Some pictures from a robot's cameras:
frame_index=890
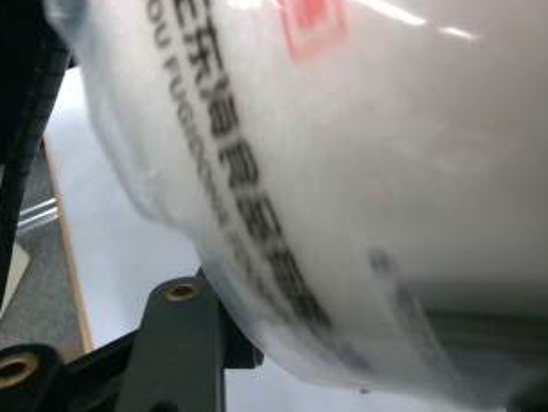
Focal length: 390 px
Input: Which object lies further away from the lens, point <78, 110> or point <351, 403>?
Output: point <78, 110>
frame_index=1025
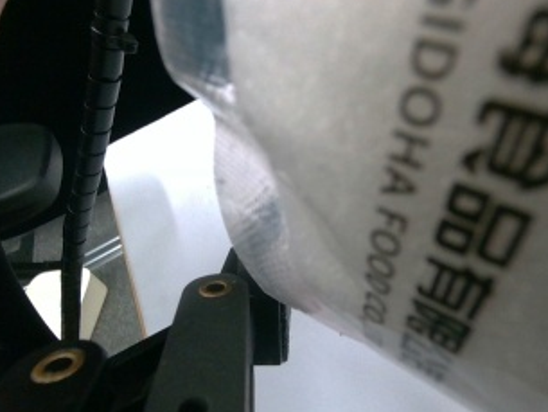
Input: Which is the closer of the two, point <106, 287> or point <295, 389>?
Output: point <295, 389>
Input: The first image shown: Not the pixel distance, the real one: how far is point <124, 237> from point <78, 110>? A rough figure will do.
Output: 132 millimetres
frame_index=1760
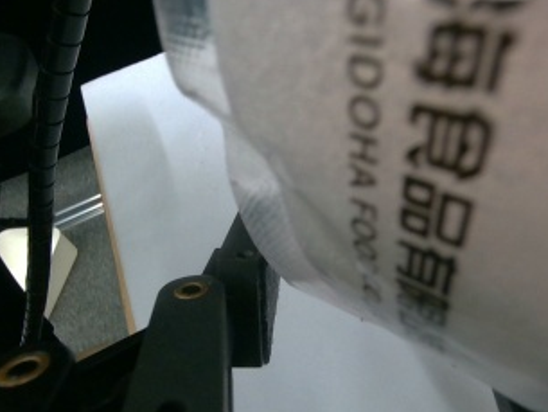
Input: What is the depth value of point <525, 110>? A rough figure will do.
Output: 38 millimetres
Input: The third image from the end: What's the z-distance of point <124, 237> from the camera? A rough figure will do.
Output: 226 millimetres
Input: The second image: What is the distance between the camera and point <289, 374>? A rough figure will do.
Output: 200 millimetres
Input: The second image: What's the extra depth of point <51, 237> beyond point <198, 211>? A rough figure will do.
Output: 1043 millimetres
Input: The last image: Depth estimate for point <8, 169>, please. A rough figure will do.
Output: 1204 millimetres
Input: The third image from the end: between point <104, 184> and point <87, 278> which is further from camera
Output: point <104, 184>
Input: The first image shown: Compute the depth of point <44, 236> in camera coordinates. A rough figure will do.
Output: 1119 millimetres
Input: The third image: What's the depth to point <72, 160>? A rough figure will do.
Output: 1341 millimetres
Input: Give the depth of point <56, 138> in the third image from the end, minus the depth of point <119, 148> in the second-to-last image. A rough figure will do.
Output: -86 millimetres
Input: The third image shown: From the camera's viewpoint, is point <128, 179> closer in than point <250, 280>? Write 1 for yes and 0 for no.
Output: 0
